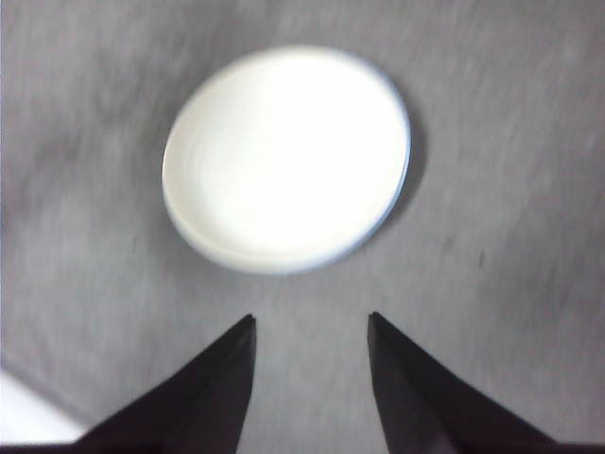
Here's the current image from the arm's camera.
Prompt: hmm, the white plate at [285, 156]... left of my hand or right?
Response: left

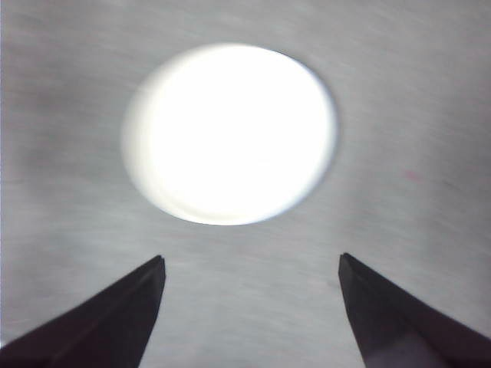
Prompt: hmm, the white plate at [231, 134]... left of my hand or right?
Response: left

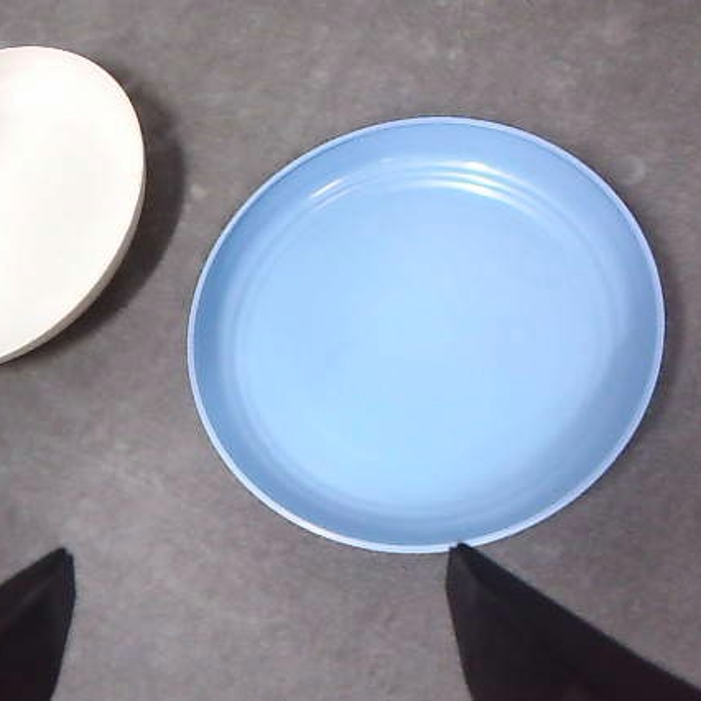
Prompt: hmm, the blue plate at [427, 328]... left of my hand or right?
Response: right

